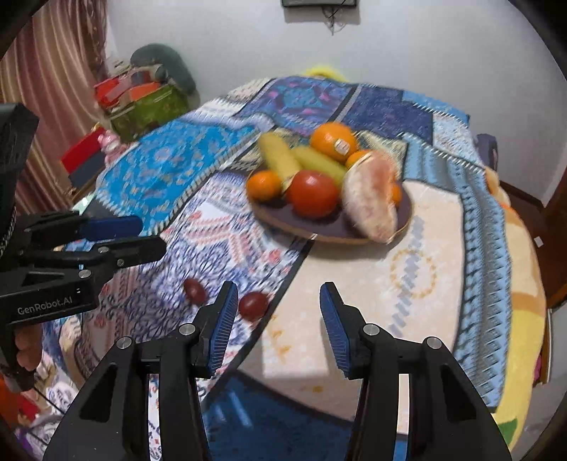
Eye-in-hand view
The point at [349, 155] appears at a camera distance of 254mm.
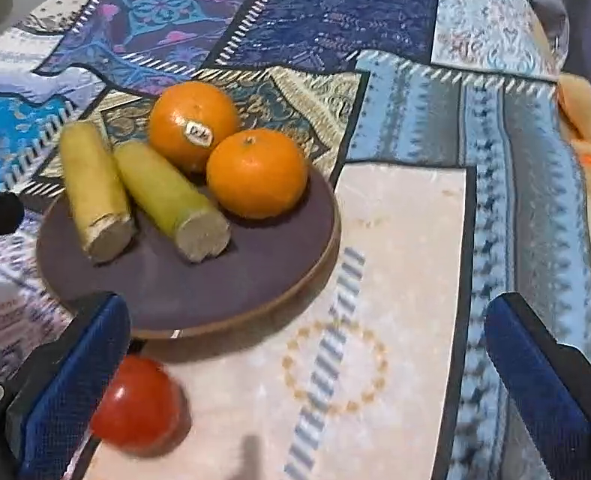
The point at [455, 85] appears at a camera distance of 380mm.
